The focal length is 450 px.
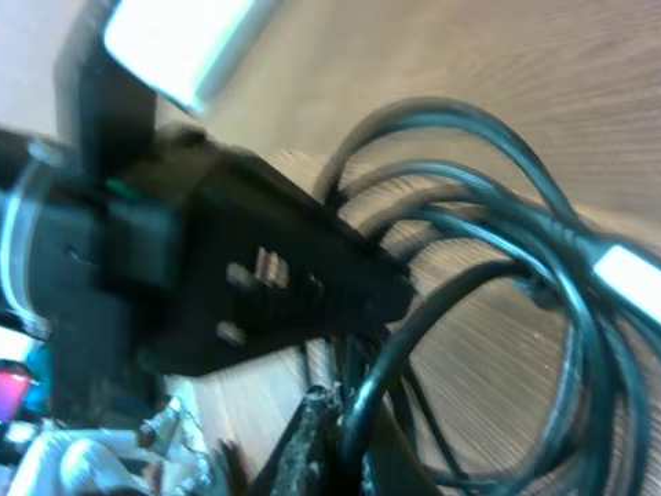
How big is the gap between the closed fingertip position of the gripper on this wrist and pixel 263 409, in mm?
447

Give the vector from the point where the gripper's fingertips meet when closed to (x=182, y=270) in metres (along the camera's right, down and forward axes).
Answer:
(-0.044, -0.028, 0.024)

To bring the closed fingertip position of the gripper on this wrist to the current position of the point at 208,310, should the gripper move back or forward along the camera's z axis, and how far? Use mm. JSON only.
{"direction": "forward", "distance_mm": 38}

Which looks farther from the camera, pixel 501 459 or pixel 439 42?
pixel 439 42

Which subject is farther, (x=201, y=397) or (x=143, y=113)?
(x=201, y=397)

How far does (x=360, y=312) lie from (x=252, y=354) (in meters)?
0.038

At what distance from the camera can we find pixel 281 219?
0.432ft

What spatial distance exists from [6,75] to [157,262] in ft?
2.649

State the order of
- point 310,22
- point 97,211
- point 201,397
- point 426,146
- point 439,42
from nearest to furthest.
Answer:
1. point 97,211
2. point 426,146
3. point 439,42
4. point 201,397
5. point 310,22

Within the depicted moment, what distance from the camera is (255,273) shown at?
13.5cm

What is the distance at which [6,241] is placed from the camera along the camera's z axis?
0.383 ft

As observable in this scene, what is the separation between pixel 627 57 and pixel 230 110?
69.5 cm

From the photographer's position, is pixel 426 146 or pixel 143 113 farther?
pixel 426 146

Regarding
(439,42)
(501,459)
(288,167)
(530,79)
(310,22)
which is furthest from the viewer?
(310,22)

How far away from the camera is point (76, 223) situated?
0.323ft

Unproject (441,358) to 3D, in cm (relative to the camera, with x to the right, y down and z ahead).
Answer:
(8.0, 7.9, 31.7)

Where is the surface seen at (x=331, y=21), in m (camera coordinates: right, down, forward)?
(0.002, -0.444, 0.870)

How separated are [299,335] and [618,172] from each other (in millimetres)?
222

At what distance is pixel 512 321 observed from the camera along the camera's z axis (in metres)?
0.278

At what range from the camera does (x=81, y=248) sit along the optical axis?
3.94 inches

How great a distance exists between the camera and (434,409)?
1.000ft

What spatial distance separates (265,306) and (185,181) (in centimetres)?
4.6

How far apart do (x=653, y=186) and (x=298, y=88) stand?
74.1cm

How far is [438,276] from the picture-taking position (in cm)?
35.1

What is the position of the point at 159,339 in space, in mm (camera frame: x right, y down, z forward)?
(-50, 27, 133)

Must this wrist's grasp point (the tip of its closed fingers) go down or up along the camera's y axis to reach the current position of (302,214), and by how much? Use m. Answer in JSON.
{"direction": "up", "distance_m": 0.045}

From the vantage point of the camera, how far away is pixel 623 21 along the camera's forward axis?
0.293m
